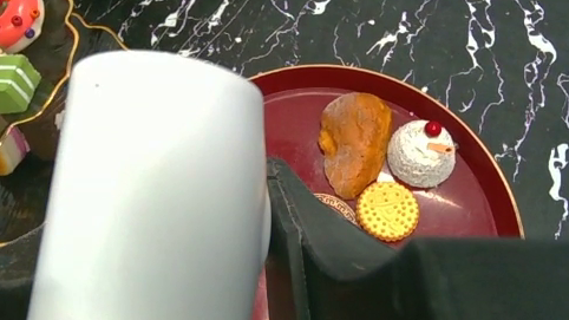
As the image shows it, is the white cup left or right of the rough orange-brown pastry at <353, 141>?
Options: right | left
left
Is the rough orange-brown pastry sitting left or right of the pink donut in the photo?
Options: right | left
right
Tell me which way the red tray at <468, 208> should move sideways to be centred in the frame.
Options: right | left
left
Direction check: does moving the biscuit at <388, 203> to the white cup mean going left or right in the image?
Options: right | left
left
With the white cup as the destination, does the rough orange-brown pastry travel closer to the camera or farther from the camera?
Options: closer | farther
closer
